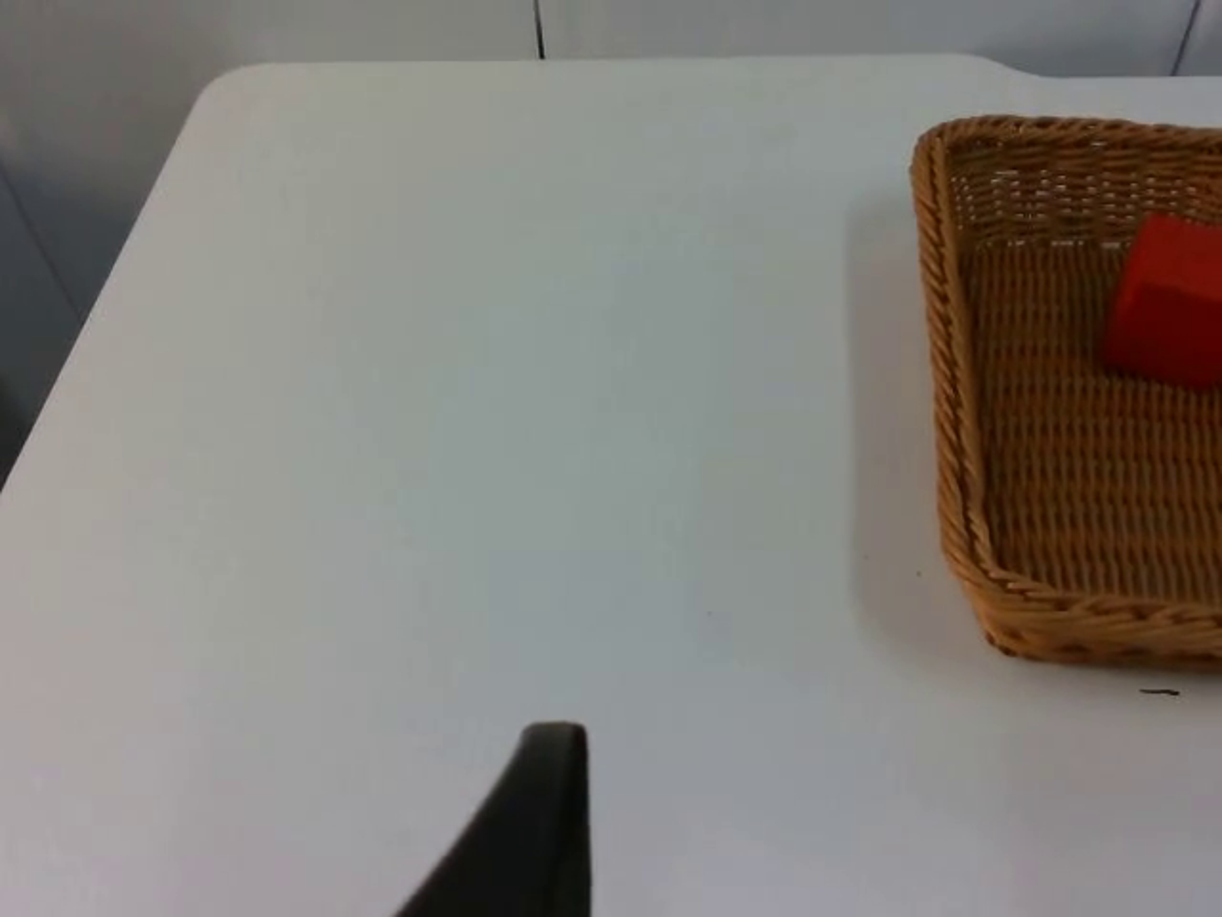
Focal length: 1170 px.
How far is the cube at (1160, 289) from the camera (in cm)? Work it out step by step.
Real span ~ 7.1 cm
Edge pixels: (1160, 214), (1160, 381)
Span in pixels = 381 - 214 = 167 px
Distance from the camera = focal length * real span / span in pixels = 1170 * 7.1 / 167 = 49.7 cm
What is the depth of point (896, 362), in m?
0.56
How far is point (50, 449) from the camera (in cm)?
53.9
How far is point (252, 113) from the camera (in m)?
0.71
